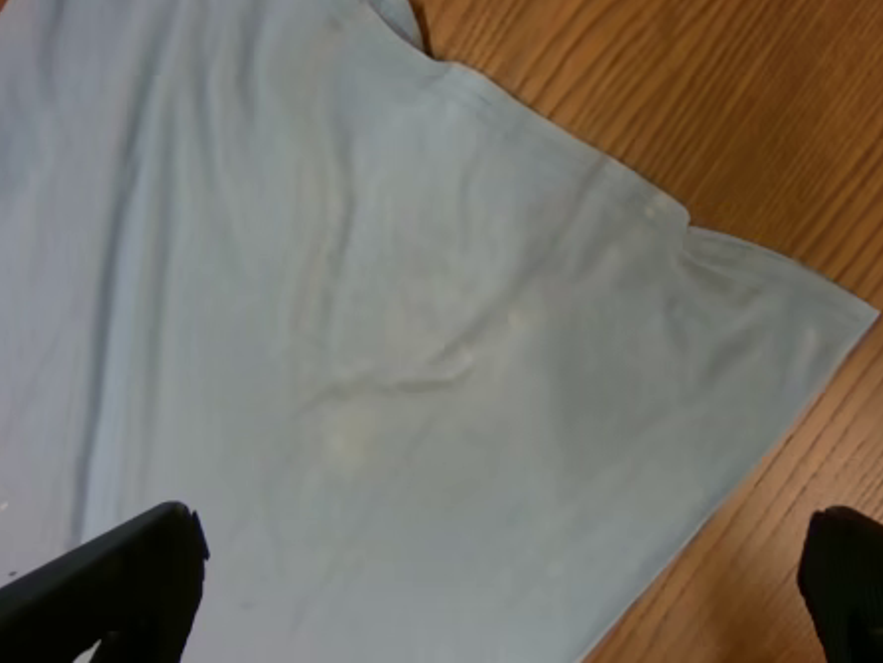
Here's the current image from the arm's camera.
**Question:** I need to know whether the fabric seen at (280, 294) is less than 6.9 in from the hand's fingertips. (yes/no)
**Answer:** No.

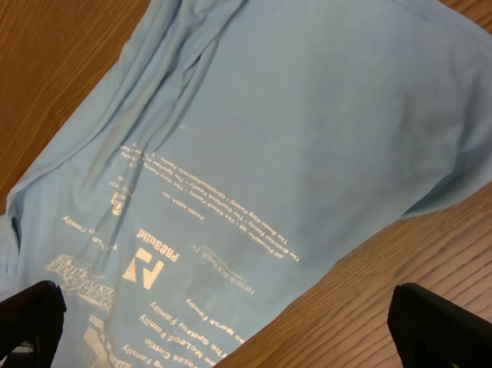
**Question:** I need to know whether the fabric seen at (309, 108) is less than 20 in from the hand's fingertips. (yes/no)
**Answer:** Yes.

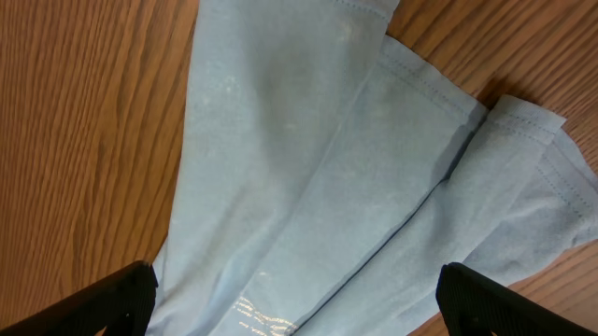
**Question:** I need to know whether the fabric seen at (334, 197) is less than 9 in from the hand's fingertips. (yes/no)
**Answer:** Yes.

